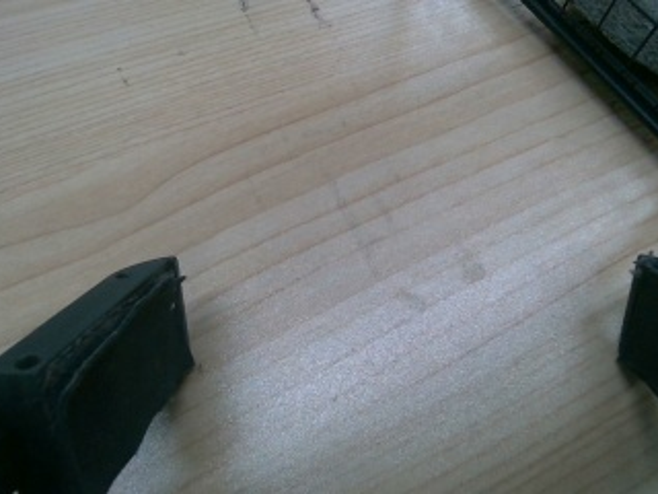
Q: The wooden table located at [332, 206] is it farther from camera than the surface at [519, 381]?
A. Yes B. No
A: A.
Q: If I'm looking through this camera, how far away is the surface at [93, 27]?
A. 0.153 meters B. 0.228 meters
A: A.
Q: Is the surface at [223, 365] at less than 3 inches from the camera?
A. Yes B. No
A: B.
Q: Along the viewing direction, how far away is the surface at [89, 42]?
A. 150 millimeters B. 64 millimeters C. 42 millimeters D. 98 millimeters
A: A.
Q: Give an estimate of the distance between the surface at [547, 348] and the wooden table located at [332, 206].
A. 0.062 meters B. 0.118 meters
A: A.
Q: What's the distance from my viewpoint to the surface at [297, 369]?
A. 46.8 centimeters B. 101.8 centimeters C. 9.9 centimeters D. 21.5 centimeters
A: C.
